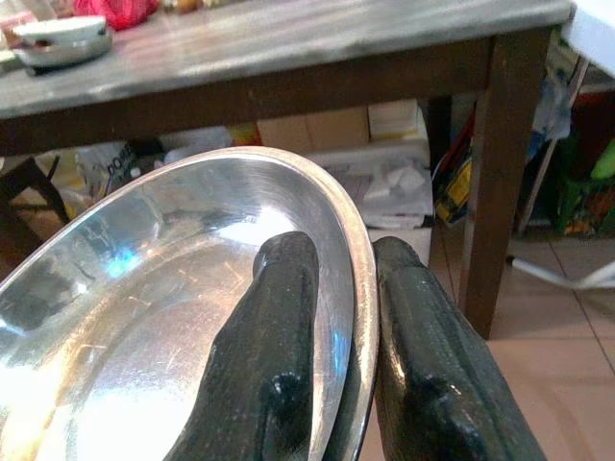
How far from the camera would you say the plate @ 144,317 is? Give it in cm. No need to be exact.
17 centimeters

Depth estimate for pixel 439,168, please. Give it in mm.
1158 millimeters

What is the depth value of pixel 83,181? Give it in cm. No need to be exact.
119 centimeters

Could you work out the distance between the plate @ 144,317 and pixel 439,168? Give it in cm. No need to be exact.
111 centimeters

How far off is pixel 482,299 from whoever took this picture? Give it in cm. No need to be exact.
79 centimeters

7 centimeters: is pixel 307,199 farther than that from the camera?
Yes

